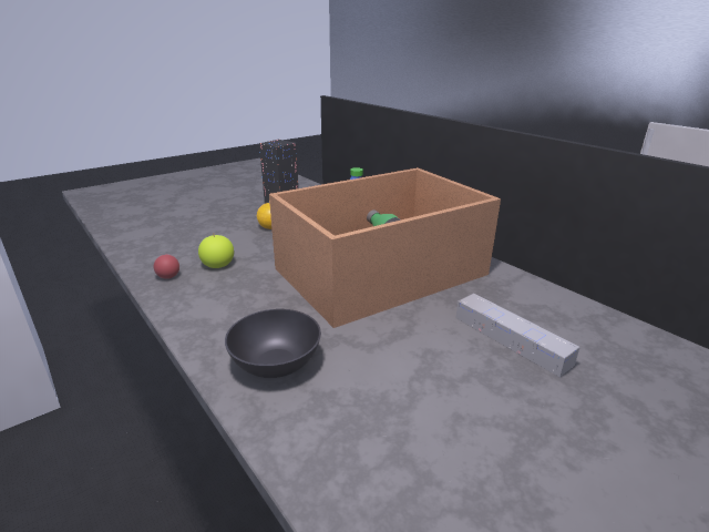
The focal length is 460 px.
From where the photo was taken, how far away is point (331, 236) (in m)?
0.730

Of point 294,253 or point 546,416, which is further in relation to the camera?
point 294,253

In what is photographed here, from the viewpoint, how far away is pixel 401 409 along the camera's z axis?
2.064 ft

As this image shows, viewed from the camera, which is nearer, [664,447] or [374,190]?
[664,447]

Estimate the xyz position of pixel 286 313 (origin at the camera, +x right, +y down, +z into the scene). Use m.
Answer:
(-0.112, 0.078, 0.753)

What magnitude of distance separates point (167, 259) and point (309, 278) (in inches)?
12.28

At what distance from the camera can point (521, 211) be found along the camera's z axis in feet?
4.318

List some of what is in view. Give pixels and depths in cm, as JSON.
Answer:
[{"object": "bowl", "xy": [273, 341], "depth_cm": 74.8}, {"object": "ball", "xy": [166, 266], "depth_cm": 92.2}, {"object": "box", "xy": [519, 334], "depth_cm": 72.6}]

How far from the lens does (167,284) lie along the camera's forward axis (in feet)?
3.057

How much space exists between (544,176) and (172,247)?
3.207 feet

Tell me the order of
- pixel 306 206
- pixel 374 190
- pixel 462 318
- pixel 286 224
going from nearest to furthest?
1. pixel 462 318
2. pixel 286 224
3. pixel 306 206
4. pixel 374 190

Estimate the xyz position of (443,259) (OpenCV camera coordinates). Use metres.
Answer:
(0.172, -0.012, 0.880)

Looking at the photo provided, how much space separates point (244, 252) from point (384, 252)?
41.6 cm

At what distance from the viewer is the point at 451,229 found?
0.858 m

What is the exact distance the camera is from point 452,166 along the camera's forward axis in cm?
146.9

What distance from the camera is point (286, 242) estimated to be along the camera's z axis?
897 mm

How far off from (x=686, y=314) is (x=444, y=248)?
63.6cm

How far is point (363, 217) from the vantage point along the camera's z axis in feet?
3.457
